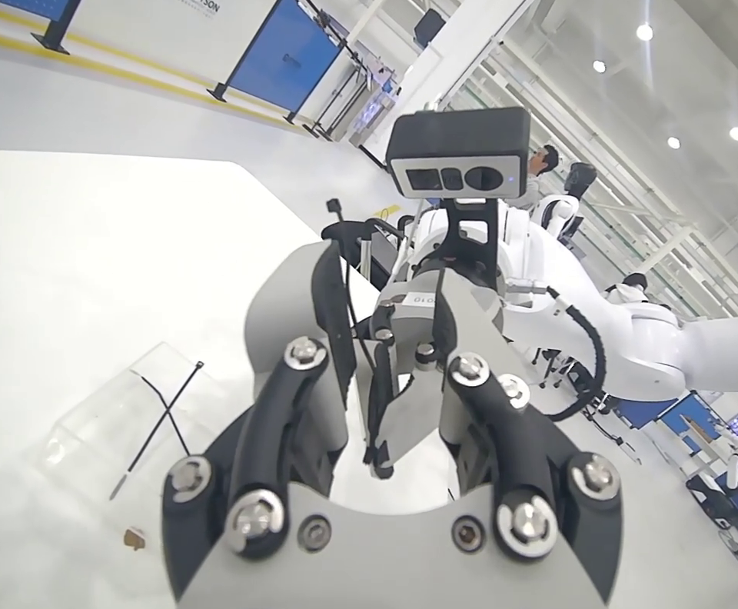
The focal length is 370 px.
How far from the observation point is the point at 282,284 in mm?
100

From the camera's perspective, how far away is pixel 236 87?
3.162 metres

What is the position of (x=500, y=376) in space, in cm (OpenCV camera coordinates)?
(3.0, 1.6, 8.4)

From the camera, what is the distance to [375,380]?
15.3 centimetres

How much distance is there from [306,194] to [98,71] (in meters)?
1.432

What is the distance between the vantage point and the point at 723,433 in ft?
13.041

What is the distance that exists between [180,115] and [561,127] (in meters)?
4.763

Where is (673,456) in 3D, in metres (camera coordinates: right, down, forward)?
(3.647, 1.848, 4.172)

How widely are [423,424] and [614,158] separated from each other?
5.781 meters

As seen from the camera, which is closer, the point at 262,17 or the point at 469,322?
the point at 469,322

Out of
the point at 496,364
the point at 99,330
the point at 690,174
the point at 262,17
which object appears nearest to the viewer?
the point at 496,364

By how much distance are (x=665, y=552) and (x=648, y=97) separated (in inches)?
183.59

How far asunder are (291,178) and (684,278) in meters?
5.039

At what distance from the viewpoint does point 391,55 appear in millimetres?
4750

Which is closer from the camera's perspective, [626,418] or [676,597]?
[676,597]

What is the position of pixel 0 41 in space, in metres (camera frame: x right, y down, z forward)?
(-1.631, -1.141, 1.471)

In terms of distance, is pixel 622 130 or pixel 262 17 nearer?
pixel 262 17

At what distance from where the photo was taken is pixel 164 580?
8.65 inches

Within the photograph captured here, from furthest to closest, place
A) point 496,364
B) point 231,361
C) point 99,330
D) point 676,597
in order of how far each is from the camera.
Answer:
point 676,597 > point 231,361 > point 99,330 > point 496,364

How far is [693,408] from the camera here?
4.218 meters

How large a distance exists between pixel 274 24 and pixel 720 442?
648.8cm

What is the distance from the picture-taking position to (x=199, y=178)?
57.5 cm

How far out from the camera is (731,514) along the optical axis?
349.4 cm
